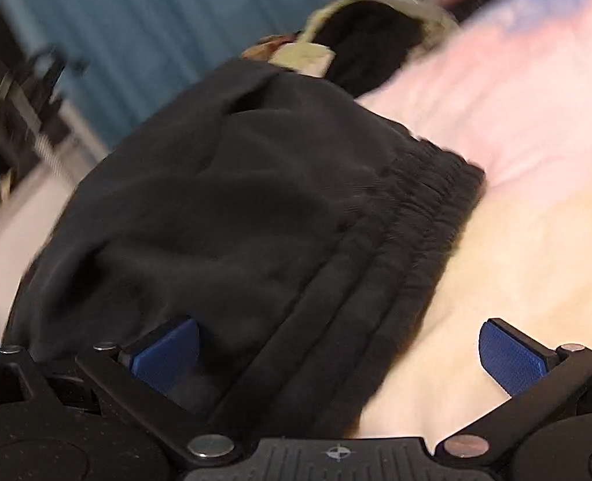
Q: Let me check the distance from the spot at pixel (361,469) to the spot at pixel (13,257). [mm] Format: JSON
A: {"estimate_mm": 1710}
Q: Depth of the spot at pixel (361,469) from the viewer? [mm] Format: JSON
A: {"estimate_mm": 59}
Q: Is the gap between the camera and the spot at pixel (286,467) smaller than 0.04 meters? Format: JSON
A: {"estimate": false}
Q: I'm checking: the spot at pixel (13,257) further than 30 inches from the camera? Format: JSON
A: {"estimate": true}
